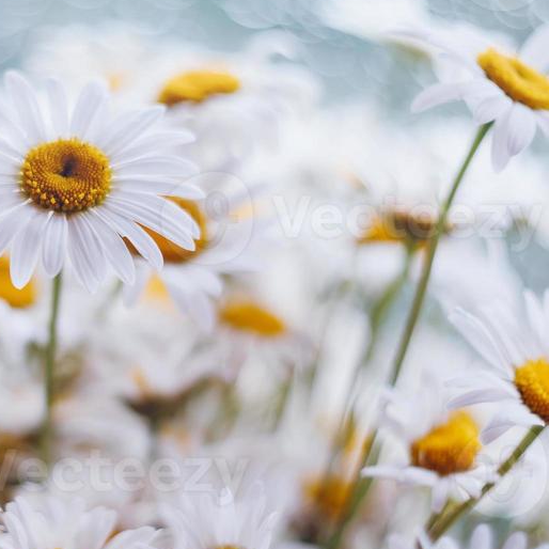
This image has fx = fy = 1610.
Input: Given the yellow pollen disc seen at 65,175 and point 184,407, return the one farther from the camera. Tell me briefly.
Output: Point 184,407, I'd say.
Input: Is the camera closer to point 95,65 than to point 80,116?
Output: no
Input: Work out how far the daisy flower seen at 67,183 is from the camera's viewpoint. Tell me briefly.
Output: 12.6in.
